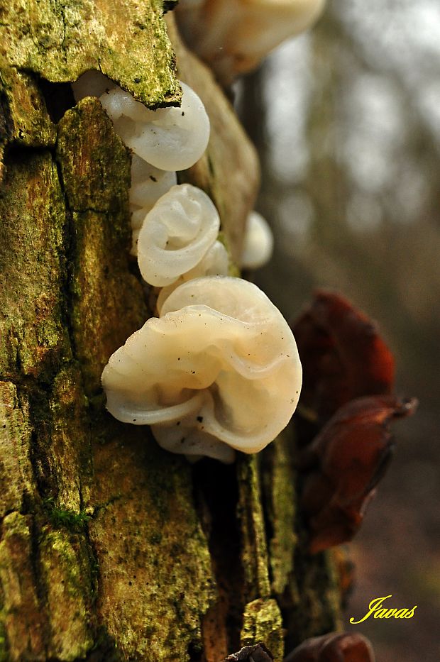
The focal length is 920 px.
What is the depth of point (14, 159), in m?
0.176
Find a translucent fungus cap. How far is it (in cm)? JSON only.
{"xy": [209, 371], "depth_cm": 18.1}
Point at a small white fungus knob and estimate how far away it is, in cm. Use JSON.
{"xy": [160, 128], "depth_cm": 18.1}
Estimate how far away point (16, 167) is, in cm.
17.6
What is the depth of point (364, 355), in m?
0.237
